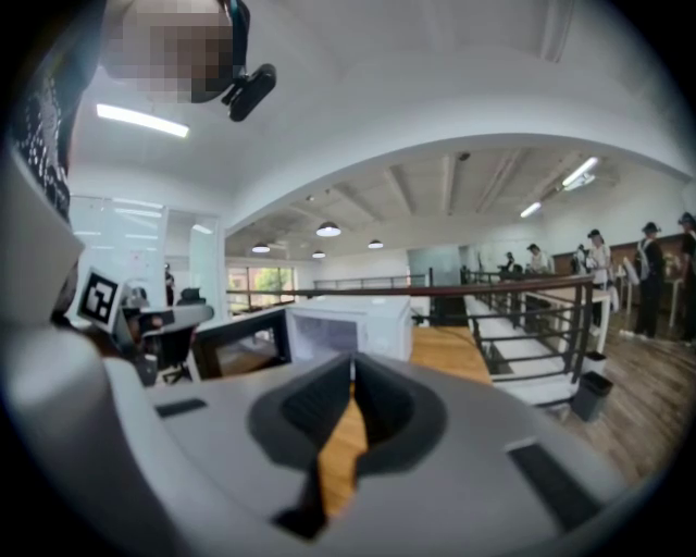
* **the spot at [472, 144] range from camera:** 94 cm.
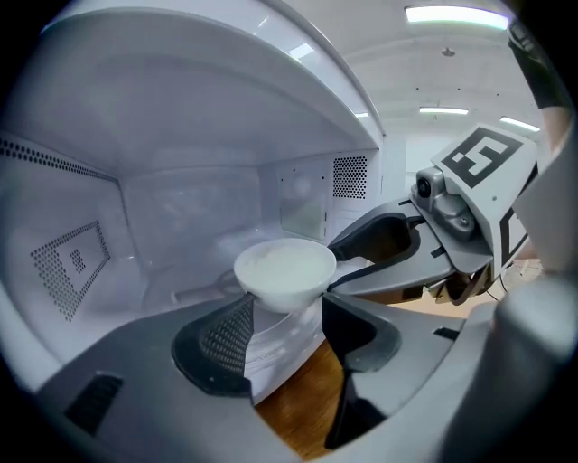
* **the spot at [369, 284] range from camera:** 9 cm.
